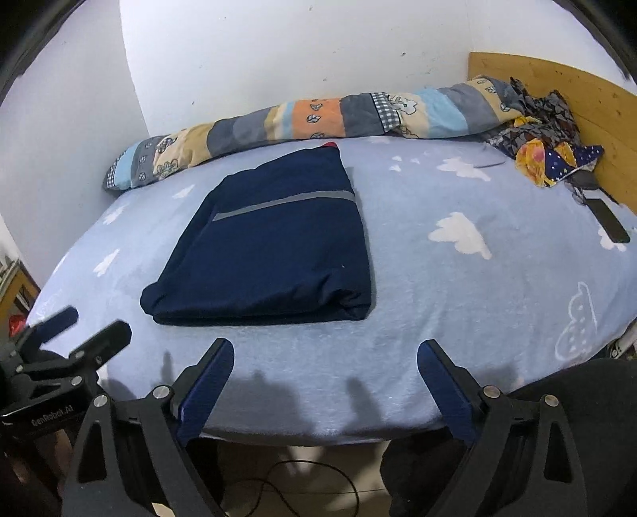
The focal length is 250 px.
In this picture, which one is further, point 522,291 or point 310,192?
point 310,192

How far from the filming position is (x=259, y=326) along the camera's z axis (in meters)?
0.25

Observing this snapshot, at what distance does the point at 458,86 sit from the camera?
0.59 metres

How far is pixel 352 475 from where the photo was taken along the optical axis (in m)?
0.37

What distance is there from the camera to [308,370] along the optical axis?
21.8 cm

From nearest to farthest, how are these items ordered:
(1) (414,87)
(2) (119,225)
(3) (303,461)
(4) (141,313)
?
(4) (141,313)
(3) (303,461)
(2) (119,225)
(1) (414,87)

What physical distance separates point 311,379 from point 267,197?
0.26 meters

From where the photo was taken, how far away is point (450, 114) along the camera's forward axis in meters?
0.57

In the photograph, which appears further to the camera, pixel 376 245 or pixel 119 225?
pixel 119 225

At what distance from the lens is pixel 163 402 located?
0.201 feet

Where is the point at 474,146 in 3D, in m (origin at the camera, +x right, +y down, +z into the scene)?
(0.451, -0.376, 0.570)

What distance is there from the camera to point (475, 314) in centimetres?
22.1

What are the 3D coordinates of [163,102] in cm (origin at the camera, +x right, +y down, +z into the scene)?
(-89.3, -94.6, 90.9)

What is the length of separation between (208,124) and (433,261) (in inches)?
34.98

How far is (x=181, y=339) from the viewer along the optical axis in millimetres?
246

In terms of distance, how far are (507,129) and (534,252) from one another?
1.854 ft

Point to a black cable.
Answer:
(325, 465)

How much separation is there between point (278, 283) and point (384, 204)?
8.96 inches
